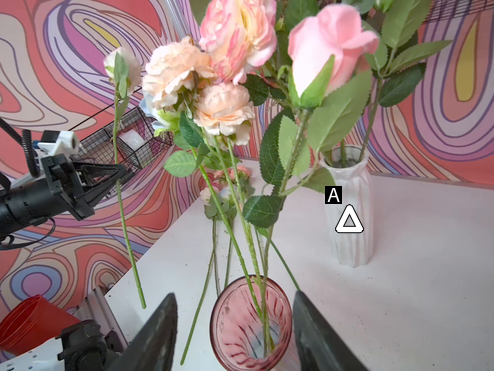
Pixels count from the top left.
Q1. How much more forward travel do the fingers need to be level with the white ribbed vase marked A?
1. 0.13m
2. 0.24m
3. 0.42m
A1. 2

